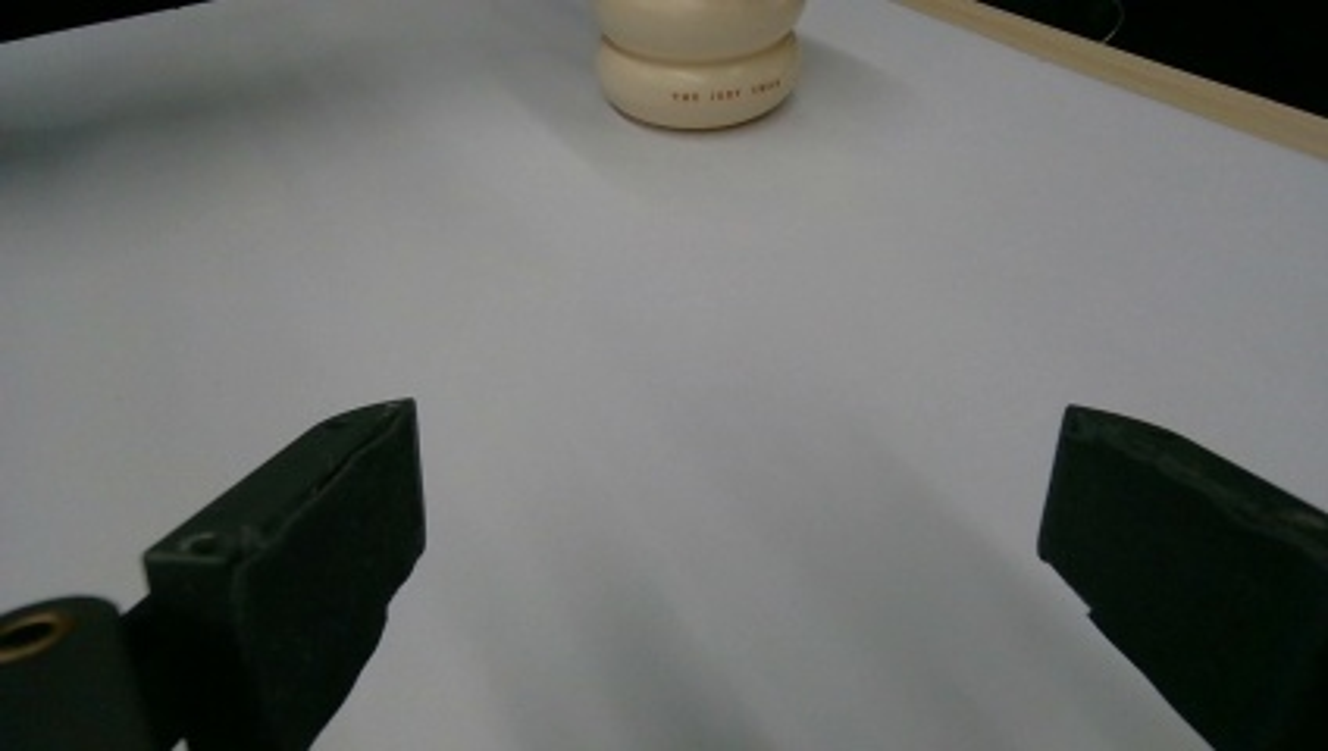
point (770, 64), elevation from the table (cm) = 2.7
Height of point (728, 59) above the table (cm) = 3.4
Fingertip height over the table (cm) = 7.8
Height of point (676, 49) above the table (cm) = 4.1
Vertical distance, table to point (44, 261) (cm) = 0.0
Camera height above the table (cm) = 16.6
